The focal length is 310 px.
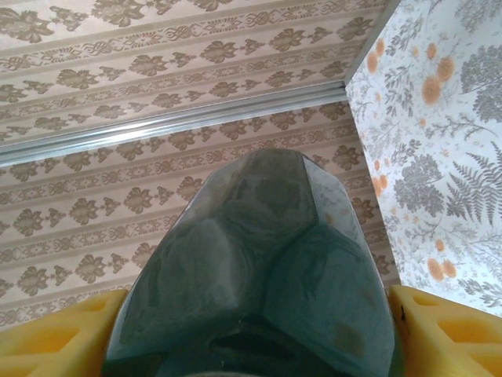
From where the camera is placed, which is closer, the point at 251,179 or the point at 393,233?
the point at 251,179

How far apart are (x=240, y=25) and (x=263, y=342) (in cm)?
56.0

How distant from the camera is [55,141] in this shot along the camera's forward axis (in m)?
0.757

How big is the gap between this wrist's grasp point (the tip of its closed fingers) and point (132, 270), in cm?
72.5

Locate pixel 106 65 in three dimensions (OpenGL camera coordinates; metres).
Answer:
(-0.265, 0.221, -0.551)

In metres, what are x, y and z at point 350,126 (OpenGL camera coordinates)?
(0.260, 0.163, -0.814)

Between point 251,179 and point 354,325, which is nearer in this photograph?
point 354,325

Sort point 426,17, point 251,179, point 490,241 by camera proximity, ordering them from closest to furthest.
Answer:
point 251,179
point 490,241
point 426,17

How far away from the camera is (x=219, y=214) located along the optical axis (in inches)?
3.22

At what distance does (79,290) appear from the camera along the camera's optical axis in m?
0.723

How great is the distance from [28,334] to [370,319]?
80 mm

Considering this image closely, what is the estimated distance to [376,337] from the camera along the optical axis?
7.0 centimetres

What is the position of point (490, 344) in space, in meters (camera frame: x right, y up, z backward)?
(0.048, -0.032, -0.062)

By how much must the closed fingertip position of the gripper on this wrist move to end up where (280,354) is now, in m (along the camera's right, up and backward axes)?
(0.004, 0.002, 0.031)

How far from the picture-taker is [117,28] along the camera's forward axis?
1.548ft

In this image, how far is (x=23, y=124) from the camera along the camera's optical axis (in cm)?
67.3

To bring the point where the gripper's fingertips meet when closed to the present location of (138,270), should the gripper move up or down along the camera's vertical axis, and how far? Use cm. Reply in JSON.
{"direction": "down", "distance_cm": 16.3}

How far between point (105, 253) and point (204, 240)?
2.505 feet

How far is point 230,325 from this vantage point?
0.062m

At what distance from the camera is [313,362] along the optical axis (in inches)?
2.47

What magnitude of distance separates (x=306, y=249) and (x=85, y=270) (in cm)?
80.0

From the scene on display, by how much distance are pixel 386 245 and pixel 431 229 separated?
0.249 metres

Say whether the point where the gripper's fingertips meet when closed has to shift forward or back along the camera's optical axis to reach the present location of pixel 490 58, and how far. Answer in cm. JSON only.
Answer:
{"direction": "forward", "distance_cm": 25.4}

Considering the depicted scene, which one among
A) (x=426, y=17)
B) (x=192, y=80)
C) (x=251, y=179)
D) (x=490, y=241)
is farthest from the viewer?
(x=192, y=80)

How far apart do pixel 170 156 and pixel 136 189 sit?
4.77 inches

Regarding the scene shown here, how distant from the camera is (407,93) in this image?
0.511 meters

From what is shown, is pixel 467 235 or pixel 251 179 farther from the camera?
pixel 467 235
